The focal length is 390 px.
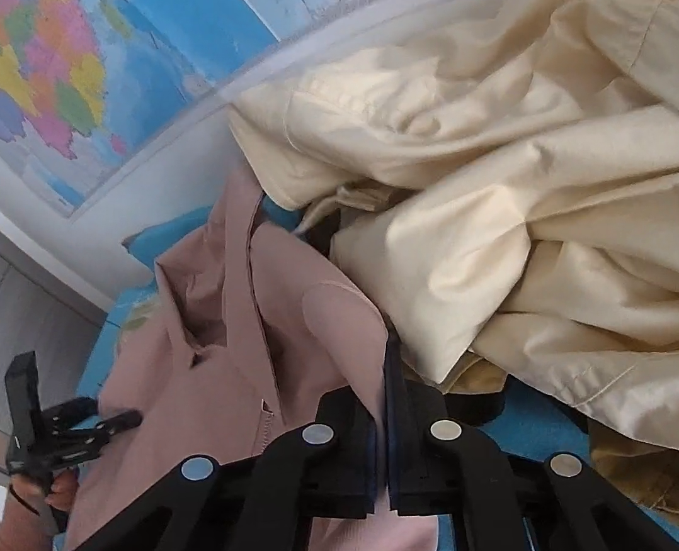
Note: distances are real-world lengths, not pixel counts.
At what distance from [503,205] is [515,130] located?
1.26 inches

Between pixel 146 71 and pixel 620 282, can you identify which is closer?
pixel 620 282

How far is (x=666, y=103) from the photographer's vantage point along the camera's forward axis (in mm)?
85

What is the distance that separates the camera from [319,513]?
6.7cm

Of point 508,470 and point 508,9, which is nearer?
point 508,470

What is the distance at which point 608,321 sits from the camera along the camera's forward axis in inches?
4.35

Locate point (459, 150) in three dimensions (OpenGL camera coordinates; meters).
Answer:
(0.045, 0.048, -0.136)

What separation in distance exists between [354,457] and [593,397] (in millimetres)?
92

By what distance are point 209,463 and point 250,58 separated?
0.245 m

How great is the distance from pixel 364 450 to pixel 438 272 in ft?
0.207

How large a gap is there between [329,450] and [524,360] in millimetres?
90

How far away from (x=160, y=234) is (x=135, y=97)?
0.877 feet

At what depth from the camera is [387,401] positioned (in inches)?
3.58

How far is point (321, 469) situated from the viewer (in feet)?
0.241

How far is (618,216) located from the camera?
4.07 inches

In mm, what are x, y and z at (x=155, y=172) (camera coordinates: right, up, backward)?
(-217, 117, -404)

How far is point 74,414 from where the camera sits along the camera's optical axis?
1.096 feet

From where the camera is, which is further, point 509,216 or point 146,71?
point 146,71

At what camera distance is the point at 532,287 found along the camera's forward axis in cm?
13.2

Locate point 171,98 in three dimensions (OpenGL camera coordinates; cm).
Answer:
(-14.7, 14.8, -28.4)

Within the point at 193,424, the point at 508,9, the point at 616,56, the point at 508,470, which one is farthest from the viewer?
the point at 193,424

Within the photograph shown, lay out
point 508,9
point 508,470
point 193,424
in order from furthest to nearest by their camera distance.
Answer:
point 193,424 → point 508,9 → point 508,470

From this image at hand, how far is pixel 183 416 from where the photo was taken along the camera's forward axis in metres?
0.235
